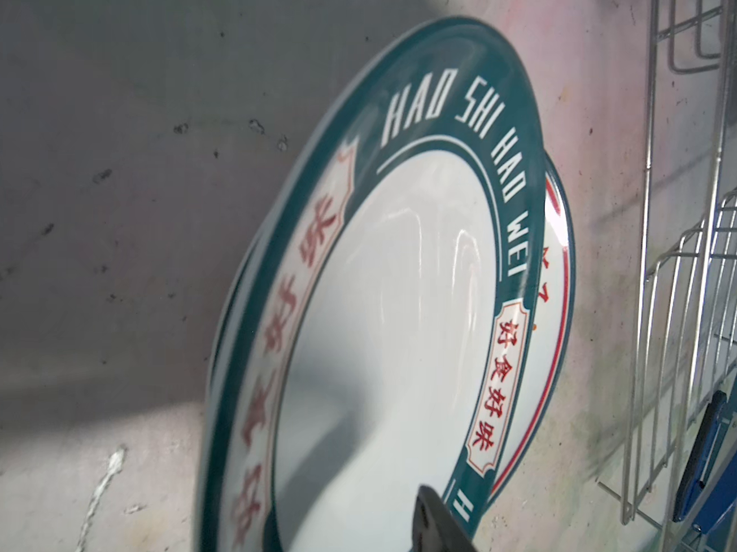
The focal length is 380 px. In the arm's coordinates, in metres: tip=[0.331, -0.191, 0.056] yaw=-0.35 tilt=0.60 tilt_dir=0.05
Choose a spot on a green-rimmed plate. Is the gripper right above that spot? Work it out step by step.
Green-rimmed plate: pixel (389, 297)
Going straight down, the gripper lands at: (257, 415)
Offset right in the picture ≈ 0.042 m
Offset up in the picture ≈ 0.037 m
Picture right, in the arm's axes = (cos(yaw), sin(yaw)) = (cos(-0.35), sin(-0.35)) = (0.939, -0.343)
Picture up, in the arm's axes = (-sin(yaw), cos(yaw)) = (0.343, 0.939)
Move = offset right · picture right + offset up · picture up = 0.042 · (0.939, -0.343) + 0.037 · (0.343, 0.939) = (0.052, 0.020) m
New position = tip + move = (0.331, -0.191) + (0.052, 0.020) = (0.383, -0.171) m
Distance to move = √(0.052² + 0.020²) = 0.056 m
Lined up (within 0.02 m)? 0.056 ≥ 0.02, so no
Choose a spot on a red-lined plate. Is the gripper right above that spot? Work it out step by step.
Red-lined plate: pixel (559, 277)
Going straight down, the gripper lands at: (257, 415)
Offset right in the picture ≈ 0.146 m
Offset up in the picture ≈ 0.031 m
Picture right, in the arm's axes = (cos(yaw), sin(yaw)) = (cos(-0.35), sin(-0.35)) = (0.939, -0.343)
Picture up, in the arm's axes = (-sin(yaw), cos(yaw)) = (0.343, 0.939)
Move = offset right · picture right + offset up · picture up = 0.146 · (0.939, -0.343) + 0.031 · (0.343, 0.939) = (0.148, -0.021) m
New position = tip + move = (0.331, -0.191) + (0.148, -0.021) = (0.479, -0.212) m
Distance to move = √(0.148² + (-0.021)²) = 0.149 m
Lined up (within 0.02 m)? 0.149 ≥ 0.02, so no
